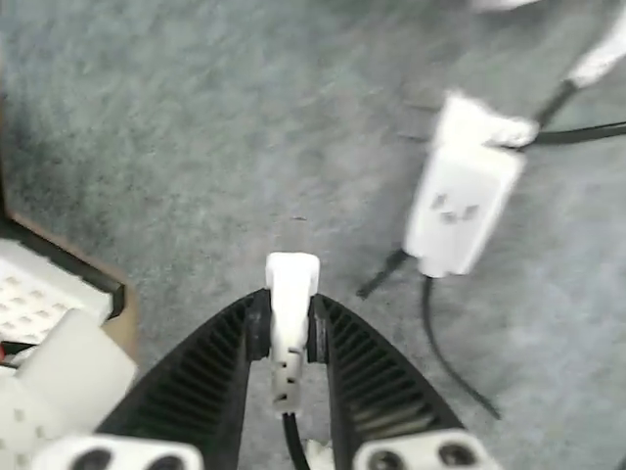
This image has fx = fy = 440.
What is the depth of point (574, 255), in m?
0.215
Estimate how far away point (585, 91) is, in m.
0.181
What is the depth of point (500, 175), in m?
0.161
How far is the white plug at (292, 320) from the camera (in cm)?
13.0
